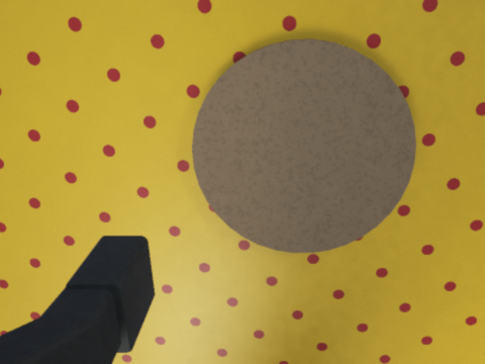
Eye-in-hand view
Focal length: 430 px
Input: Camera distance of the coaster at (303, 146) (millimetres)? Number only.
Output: 185
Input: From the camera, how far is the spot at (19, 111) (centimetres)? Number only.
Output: 19.7
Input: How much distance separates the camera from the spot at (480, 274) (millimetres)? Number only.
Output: 203
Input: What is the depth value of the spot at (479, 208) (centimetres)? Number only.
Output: 19.1
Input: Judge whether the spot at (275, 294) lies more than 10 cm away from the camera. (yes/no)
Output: yes
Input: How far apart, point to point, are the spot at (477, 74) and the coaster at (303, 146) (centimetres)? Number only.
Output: 7.6
